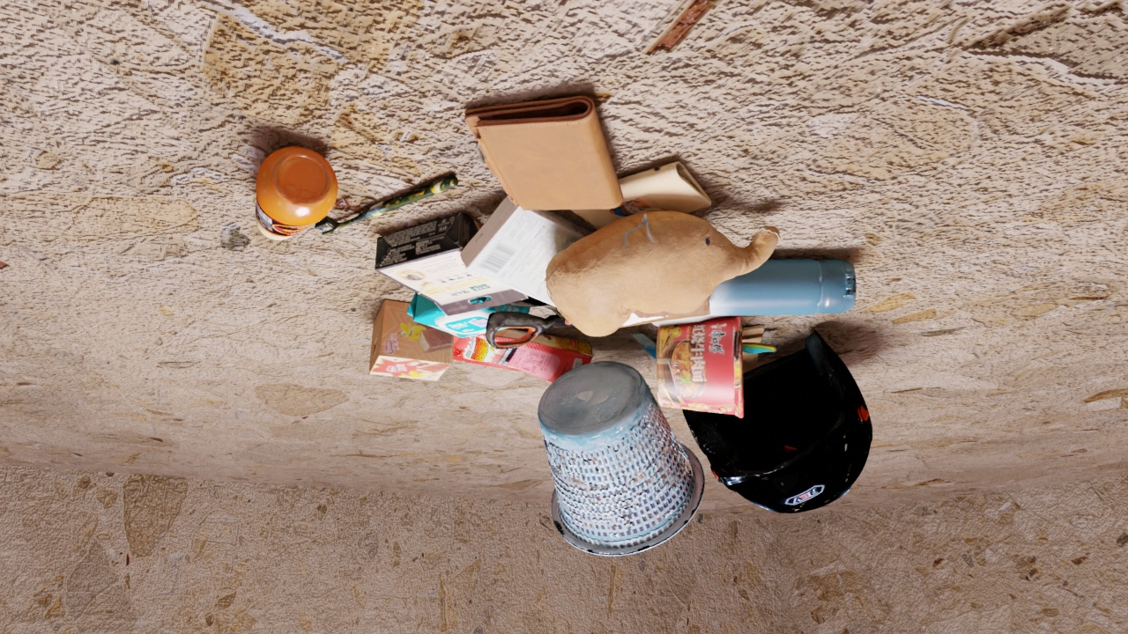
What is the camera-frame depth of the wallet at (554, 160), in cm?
67.0
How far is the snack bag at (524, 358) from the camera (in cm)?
115.1
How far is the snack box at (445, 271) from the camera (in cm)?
86.1
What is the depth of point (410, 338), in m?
1.032
